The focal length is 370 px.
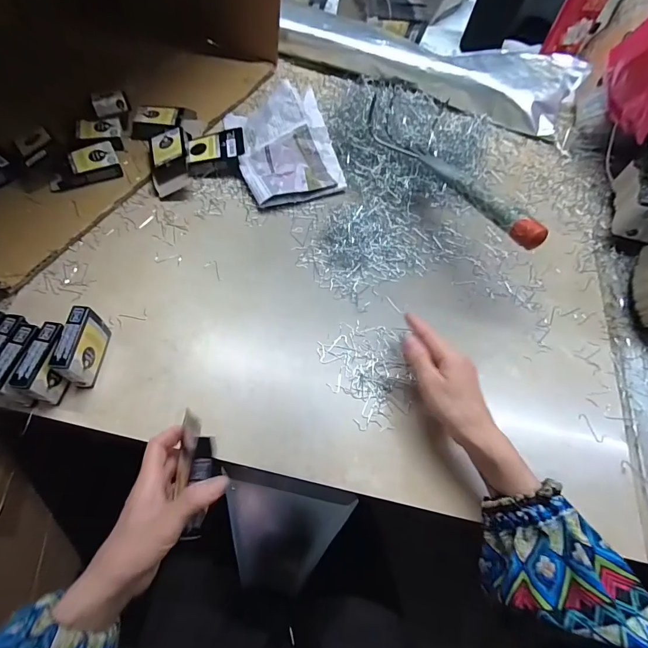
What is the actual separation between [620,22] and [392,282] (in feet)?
2.164

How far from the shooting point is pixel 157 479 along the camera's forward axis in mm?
299

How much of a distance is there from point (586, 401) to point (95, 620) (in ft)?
1.778

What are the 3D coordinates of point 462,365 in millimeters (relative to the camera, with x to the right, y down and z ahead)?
(134, 44, 370)

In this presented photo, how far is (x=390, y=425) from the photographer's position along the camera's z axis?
1.330 feet

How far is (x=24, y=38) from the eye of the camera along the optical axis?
578 millimetres

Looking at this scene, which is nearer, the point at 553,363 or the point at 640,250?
the point at 553,363

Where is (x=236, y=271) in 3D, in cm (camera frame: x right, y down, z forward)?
(-12.0, -6.7, 49.6)

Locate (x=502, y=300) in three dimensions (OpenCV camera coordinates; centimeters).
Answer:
(23.5, -2.6, 51.3)

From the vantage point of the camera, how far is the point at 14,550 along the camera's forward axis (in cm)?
39.5

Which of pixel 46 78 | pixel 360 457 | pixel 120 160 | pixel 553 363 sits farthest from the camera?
pixel 46 78

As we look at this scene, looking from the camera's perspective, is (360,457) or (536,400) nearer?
(360,457)

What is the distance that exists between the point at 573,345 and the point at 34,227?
73.7 cm

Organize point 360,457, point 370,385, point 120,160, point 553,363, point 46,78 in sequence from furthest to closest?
point 46,78, point 120,160, point 553,363, point 370,385, point 360,457

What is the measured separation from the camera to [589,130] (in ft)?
2.296

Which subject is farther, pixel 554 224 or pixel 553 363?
pixel 554 224

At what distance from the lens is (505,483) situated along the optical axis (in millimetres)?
317

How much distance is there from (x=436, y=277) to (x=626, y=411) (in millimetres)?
270

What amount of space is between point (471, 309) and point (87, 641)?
1.700 feet

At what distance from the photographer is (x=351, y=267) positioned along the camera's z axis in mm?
512

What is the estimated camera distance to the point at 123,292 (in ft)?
1.513

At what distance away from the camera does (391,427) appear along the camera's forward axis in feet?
1.328

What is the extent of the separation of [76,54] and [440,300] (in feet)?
2.413
